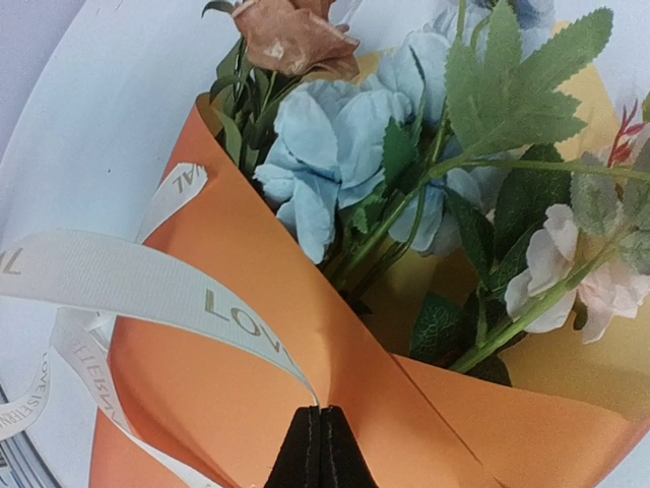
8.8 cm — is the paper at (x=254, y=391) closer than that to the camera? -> No
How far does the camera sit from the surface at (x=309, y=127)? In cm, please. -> 11 cm
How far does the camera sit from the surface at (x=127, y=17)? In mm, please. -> 304 mm
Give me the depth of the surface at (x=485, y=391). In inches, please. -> 4 in
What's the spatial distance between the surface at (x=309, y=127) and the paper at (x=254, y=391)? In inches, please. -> 4 in
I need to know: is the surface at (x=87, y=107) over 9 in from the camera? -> Yes
